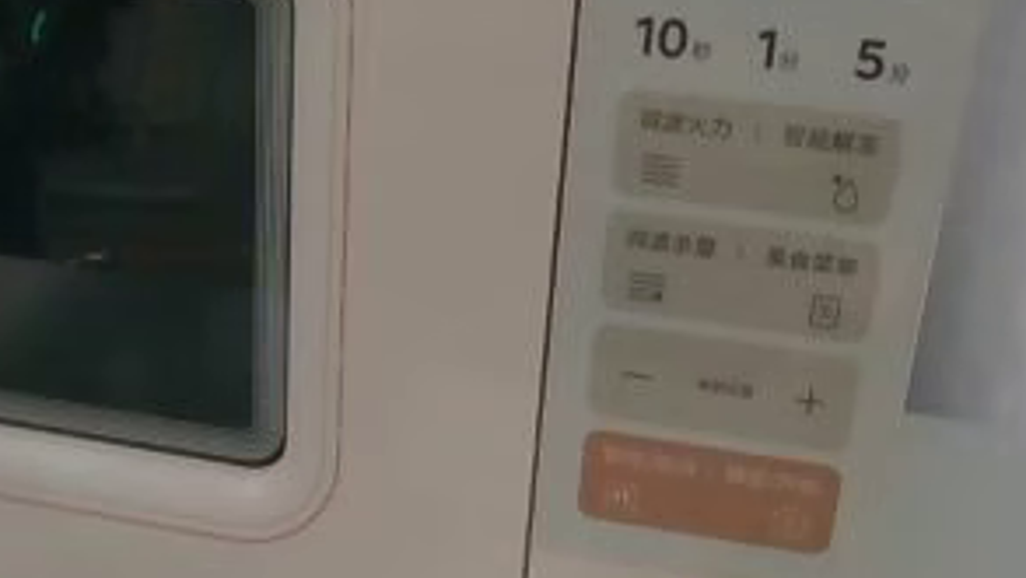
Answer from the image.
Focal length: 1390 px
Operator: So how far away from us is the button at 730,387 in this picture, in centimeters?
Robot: about 30.8cm
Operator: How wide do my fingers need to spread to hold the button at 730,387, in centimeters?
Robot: about 2.2cm
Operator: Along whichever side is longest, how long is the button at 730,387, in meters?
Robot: about 0.058m
